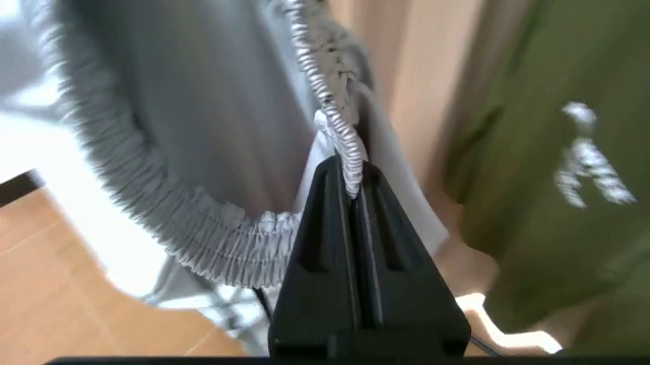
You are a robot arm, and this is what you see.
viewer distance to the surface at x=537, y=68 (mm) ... 455
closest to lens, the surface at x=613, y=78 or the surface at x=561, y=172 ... surface at x=613, y=78
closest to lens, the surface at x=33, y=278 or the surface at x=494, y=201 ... surface at x=494, y=201
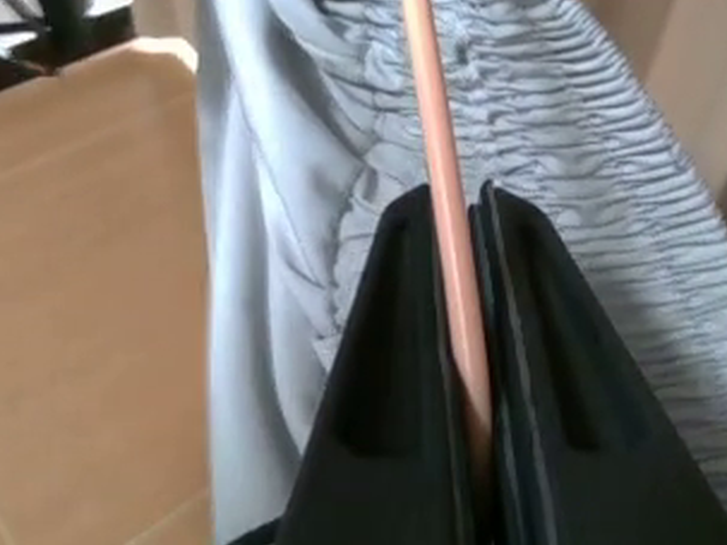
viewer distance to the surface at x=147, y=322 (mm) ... 1411
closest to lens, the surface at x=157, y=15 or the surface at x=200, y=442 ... surface at x=200, y=442
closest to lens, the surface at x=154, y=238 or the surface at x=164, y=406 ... surface at x=164, y=406
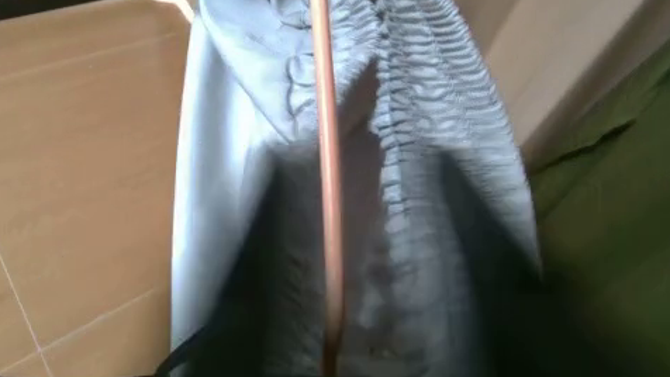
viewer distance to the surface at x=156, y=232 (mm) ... 1175
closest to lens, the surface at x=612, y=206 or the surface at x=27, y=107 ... surface at x=612, y=206
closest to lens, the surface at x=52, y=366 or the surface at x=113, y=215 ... surface at x=52, y=366
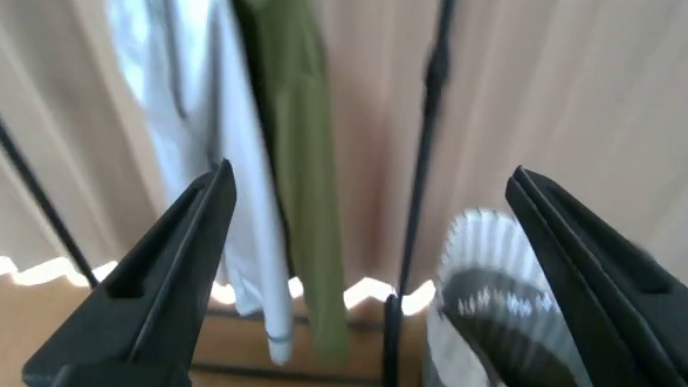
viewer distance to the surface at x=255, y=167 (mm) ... 473
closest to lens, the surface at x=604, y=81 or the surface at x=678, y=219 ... surface at x=604, y=81
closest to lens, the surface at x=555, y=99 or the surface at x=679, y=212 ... surface at x=555, y=99
